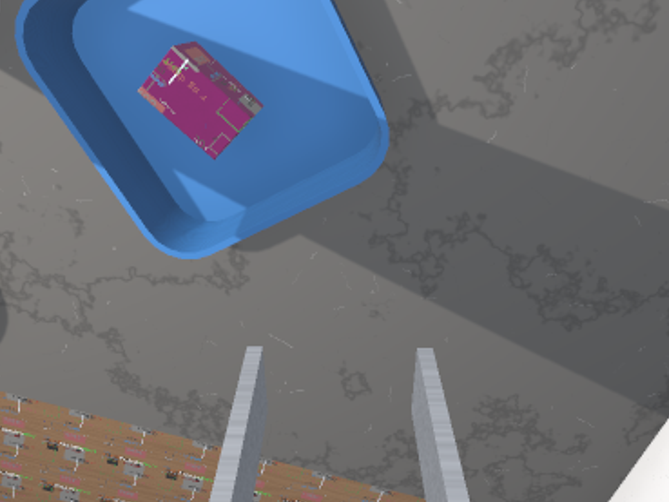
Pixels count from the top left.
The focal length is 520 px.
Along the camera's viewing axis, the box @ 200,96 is 365 mm out.
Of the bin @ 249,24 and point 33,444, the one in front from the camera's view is the bin @ 249,24.
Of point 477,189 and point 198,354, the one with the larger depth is point 198,354.
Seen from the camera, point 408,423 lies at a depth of 561 mm.
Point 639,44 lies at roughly 393 mm from the camera.
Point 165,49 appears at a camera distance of 406 mm.
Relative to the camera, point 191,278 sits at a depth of 497 mm.
